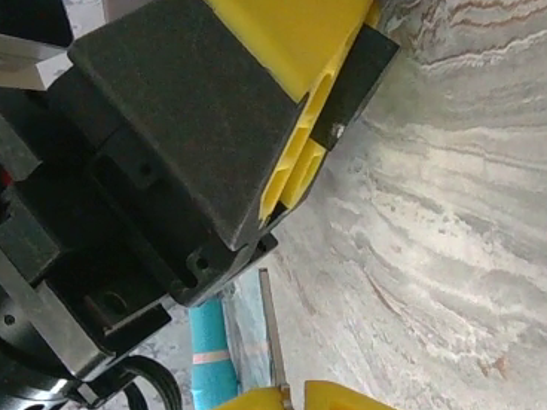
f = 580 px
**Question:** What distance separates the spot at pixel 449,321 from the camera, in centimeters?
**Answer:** 14.9 centimeters

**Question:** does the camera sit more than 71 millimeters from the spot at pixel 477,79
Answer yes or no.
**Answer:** yes

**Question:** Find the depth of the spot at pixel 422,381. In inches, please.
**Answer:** 6.7 inches

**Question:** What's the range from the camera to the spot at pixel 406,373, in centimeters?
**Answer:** 18.0 centimeters

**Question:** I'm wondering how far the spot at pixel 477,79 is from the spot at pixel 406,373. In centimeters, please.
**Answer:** 9.8 centimeters

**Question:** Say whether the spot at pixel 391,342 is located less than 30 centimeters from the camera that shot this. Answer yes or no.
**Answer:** yes

